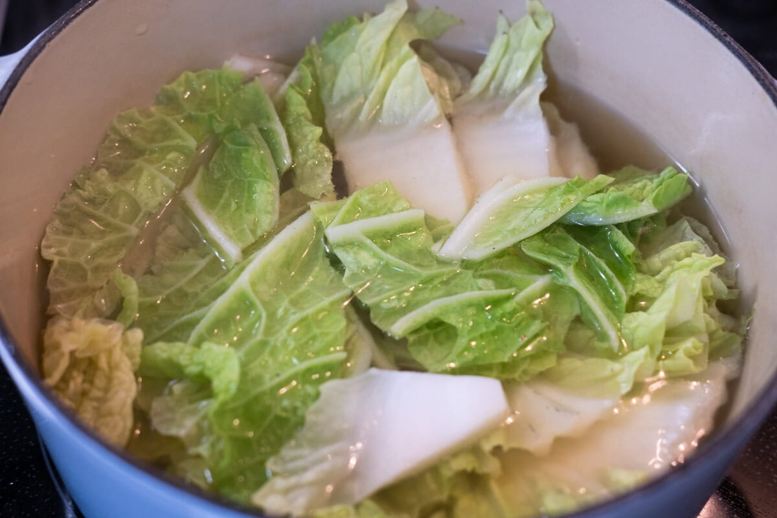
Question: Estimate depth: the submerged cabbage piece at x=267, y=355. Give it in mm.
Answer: Maybe 334 mm.

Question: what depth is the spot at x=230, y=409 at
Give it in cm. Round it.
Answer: 32 cm, roughly.

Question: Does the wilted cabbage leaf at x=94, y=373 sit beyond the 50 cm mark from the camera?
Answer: No

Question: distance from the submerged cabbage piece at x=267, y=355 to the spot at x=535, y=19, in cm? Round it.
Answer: About 19 cm.

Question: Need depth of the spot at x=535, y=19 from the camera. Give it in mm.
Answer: Close to 425 mm.

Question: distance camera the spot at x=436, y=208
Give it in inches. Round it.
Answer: Somewhere near 16 in.

